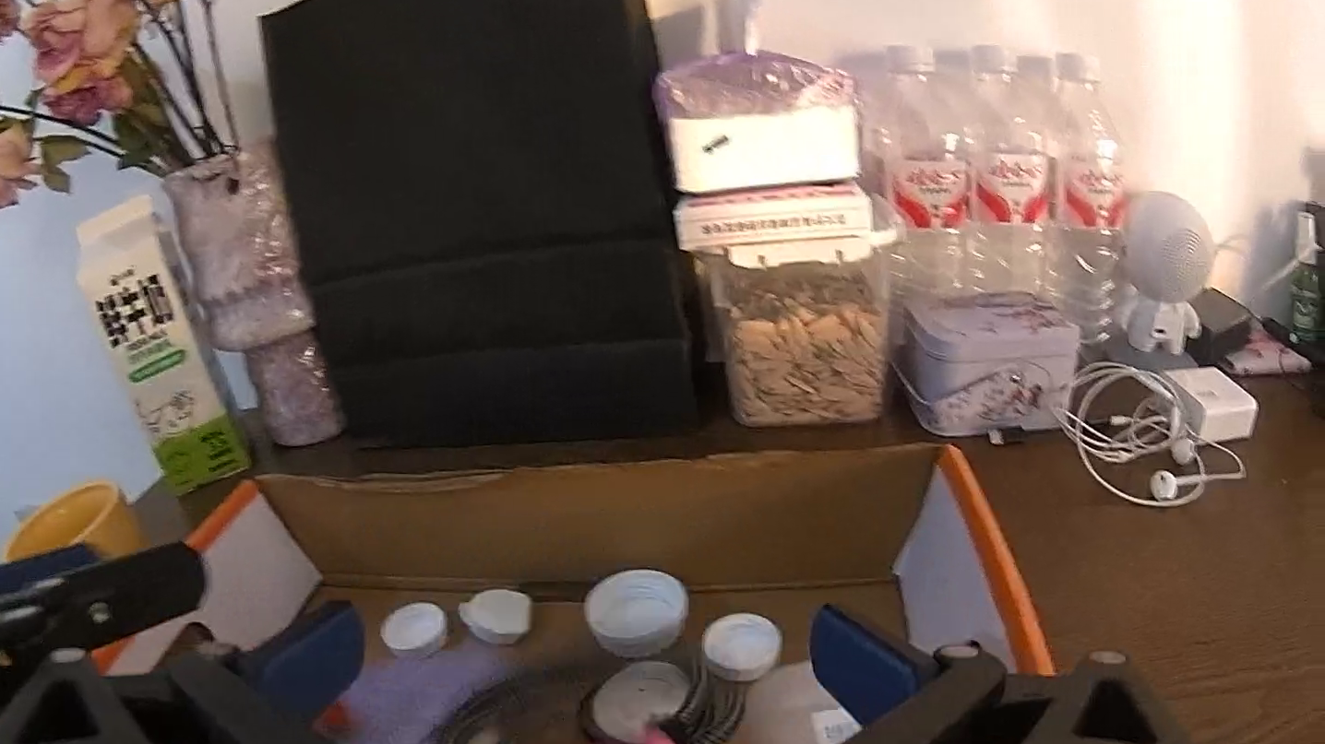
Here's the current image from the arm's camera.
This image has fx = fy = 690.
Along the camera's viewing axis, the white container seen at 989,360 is 35 cm out.
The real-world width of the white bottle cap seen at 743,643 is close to 3 cm.
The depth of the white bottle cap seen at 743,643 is 26 cm.
